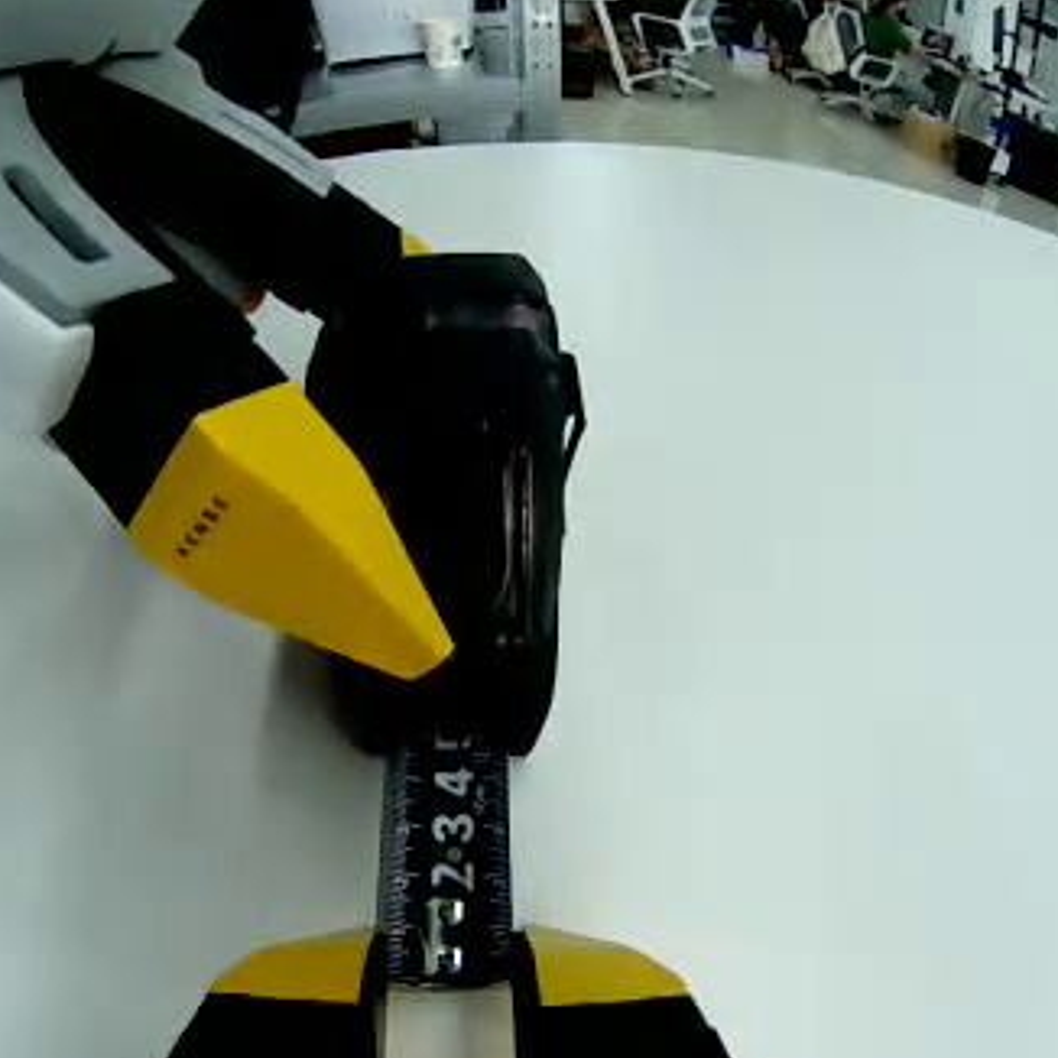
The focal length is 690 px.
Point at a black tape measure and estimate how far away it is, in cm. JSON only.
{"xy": [446, 874], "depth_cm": 11.2}
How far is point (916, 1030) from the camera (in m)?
0.099
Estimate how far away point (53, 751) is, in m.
0.158
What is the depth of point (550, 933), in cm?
10.3
